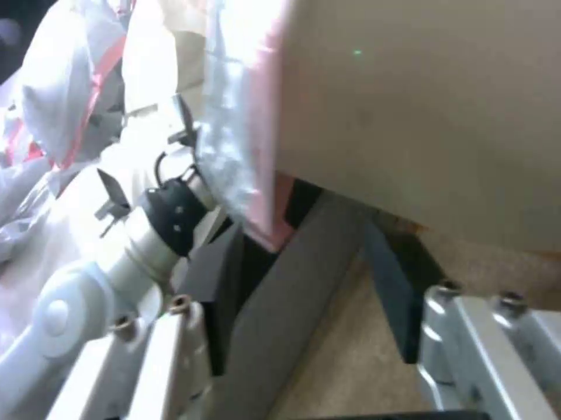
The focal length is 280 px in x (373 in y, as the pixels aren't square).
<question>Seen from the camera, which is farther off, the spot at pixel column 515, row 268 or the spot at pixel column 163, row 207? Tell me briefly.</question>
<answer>Farther: the spot at pixel column 515, row 268</answer>
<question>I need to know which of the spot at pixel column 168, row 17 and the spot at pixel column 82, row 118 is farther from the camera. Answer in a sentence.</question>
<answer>The spot at pixel column 82, row 118 is the more distant one.</answer>
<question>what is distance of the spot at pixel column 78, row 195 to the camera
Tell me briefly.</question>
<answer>Looks like 48.3 cm.</answer>
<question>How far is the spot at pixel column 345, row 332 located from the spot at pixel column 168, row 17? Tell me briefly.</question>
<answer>They're about 57.6 cm apart.</answer>
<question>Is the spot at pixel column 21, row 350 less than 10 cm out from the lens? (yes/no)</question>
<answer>No.</answer>
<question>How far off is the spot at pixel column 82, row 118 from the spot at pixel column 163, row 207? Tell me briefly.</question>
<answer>Straight line: 33.6 cm.</answer>
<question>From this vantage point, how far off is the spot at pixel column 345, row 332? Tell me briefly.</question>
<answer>Somewhere near 65.2 cm.</answer>
